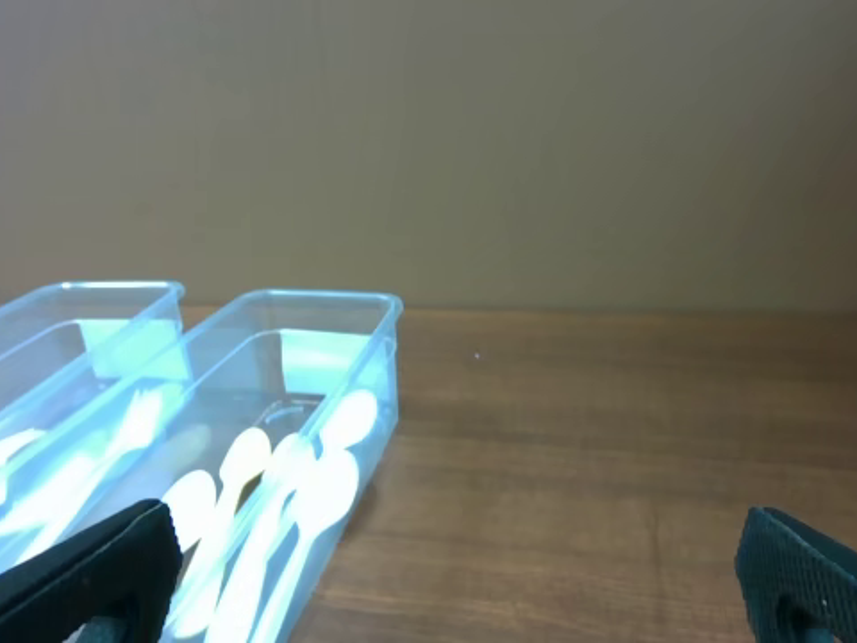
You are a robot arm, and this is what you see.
the white spoon at (293, 456) from gripper fingertips (millimeters) ... 184
